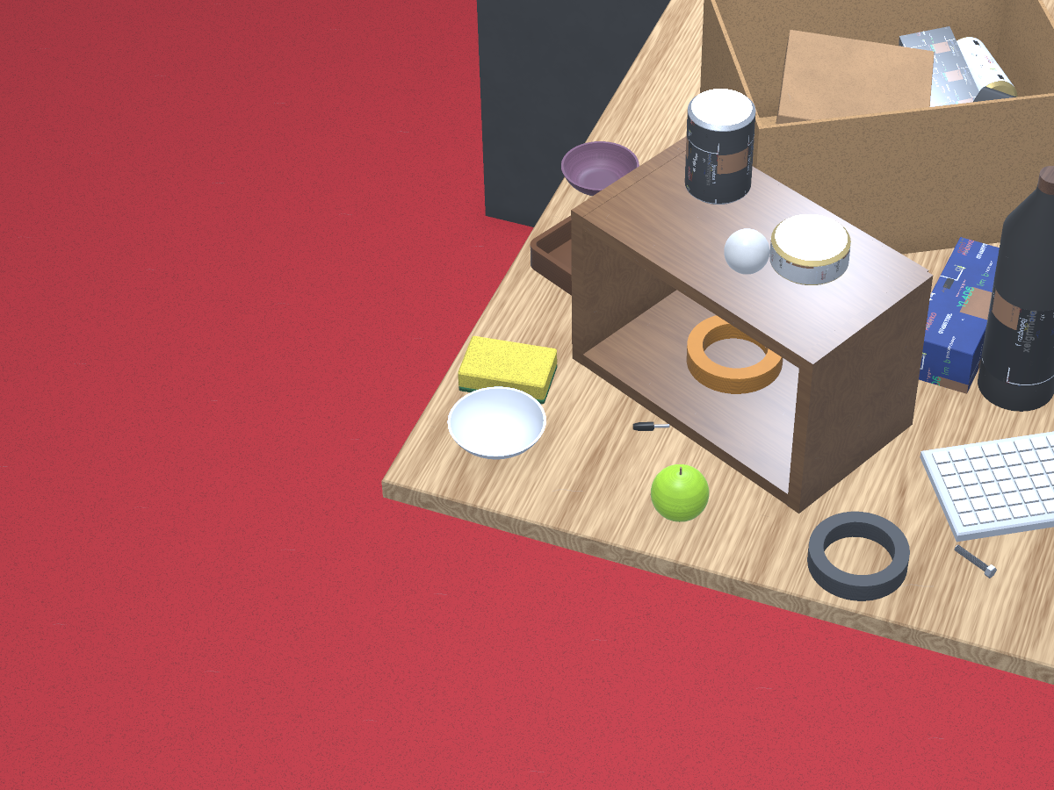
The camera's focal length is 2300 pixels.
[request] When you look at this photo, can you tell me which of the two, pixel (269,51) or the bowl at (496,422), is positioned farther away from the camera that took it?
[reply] pixel (269,51)
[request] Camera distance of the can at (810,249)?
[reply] ~8 feet
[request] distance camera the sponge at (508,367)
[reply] ~9 feet
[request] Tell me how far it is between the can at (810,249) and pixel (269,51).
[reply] ~8 feet
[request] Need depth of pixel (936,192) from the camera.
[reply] ~9 feet
